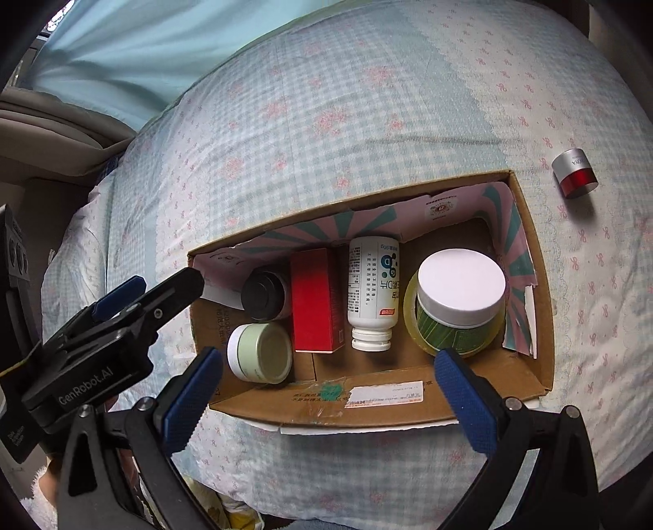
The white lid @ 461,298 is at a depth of 149 mm.
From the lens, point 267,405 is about 220 mm away.
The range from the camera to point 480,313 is 141 mm.
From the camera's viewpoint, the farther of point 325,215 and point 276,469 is point 276,469.
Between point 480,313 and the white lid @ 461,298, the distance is 17 mm.
